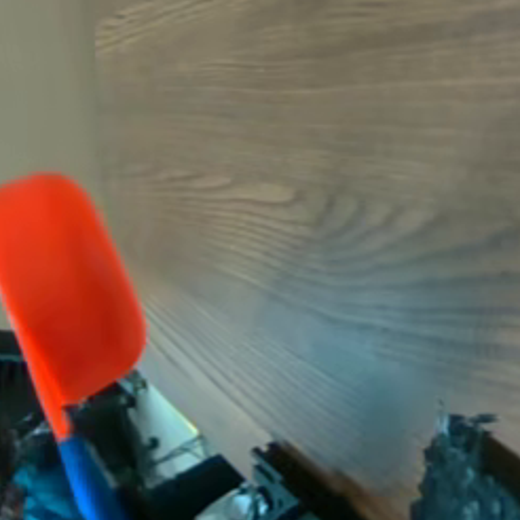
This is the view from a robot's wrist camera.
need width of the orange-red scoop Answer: 3.0 centimeters
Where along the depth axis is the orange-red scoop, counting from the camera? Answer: 16.9 centimeters
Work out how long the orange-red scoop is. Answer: 5.8 centimeters
